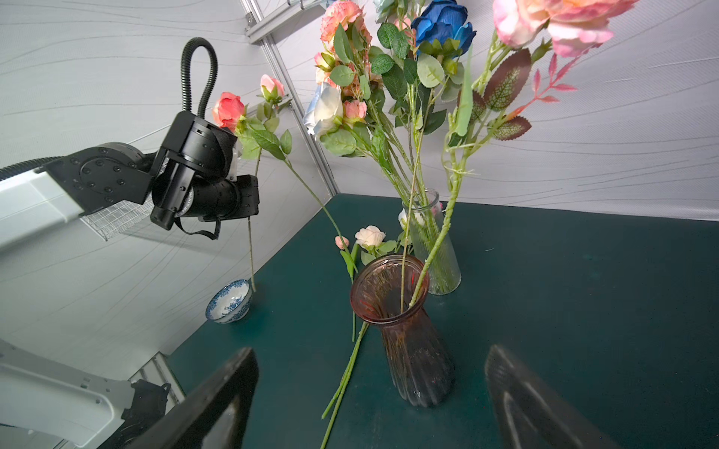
> What is the forward (approach-axis) distance from the jaw tips to the vase located at (420,362), in cm? Format: JSON
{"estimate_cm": 16.2}
> How much do the fingers need to go left or right to get in line with the vase located at (420,362), in cm? Format: JSON Use signs: + is left.
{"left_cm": -7.0}
